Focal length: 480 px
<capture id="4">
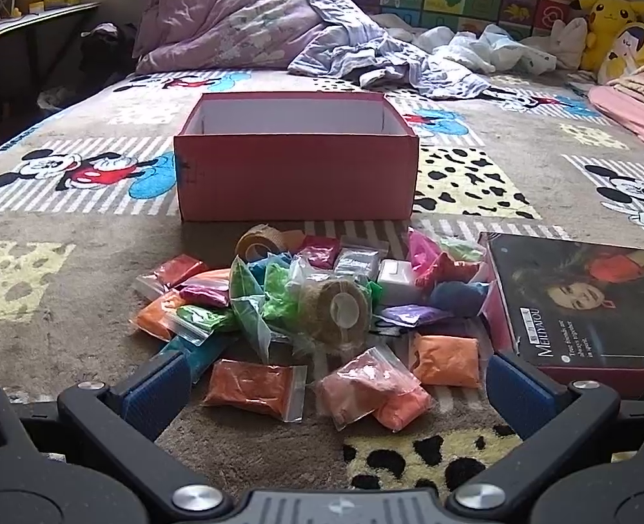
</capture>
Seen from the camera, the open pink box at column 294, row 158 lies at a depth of 52.6 cm.
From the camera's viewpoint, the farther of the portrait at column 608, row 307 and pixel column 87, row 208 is pixel column 87, row 208.
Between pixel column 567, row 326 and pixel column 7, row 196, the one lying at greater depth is pixel column 7, row 196.
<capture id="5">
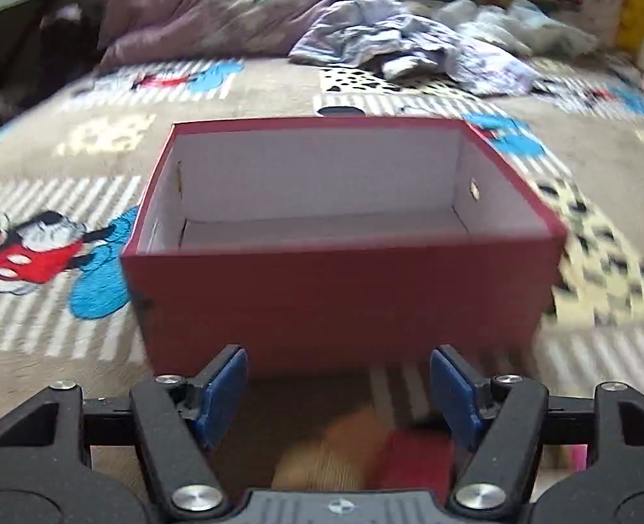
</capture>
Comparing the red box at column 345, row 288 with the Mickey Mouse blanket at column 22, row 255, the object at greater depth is the Mickey Mouse blanket.
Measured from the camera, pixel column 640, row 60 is 127.0 cm away.
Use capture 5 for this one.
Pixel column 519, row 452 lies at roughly 7.0 cm from the camera.
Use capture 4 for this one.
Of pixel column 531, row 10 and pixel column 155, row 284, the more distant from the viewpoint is pixel column 531, row 10.
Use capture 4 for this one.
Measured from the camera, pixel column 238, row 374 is 35.4 cm away.
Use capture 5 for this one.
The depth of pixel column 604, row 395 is 8.3 cm.
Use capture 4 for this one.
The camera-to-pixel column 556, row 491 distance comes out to 5.9 cm.
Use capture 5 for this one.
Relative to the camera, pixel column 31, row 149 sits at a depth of 63.4 cm.
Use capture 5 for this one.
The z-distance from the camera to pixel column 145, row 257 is 25.4 cm.
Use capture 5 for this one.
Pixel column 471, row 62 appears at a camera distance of 98.2 cm.
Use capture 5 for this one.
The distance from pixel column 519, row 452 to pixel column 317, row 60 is 102.7 cm.
